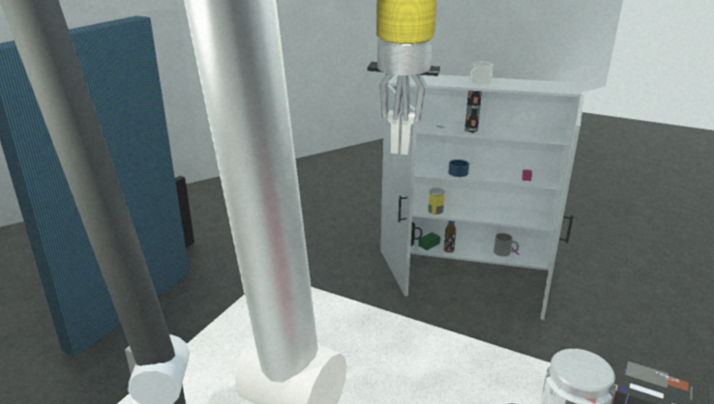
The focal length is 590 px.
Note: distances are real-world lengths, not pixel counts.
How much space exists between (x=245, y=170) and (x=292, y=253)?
0.347 feet

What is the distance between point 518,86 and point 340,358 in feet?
6.60

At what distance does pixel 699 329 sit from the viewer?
236.7 centimetres

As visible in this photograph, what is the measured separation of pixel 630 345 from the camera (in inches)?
89.61

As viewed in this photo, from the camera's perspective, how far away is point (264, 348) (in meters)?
0.63

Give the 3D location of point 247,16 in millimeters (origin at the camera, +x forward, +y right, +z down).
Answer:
(441, -83, -140)

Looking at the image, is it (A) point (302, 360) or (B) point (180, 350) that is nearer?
(A) point (302, 360)

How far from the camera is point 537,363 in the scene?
89.0cm

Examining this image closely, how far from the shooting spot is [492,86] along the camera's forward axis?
2.46 meters

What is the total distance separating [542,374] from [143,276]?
587 millimetres

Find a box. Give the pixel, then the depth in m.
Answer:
[655, 402], 0.725 m

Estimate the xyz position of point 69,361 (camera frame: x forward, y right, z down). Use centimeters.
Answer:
(217.1, -107.9, 60.0)

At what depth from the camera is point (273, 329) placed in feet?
2.00

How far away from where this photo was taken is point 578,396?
2.163 feet

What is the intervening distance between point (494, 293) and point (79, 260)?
1.69 metres

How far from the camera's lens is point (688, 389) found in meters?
0.75

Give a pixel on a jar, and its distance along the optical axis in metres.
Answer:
[576,395], 0.660 metres
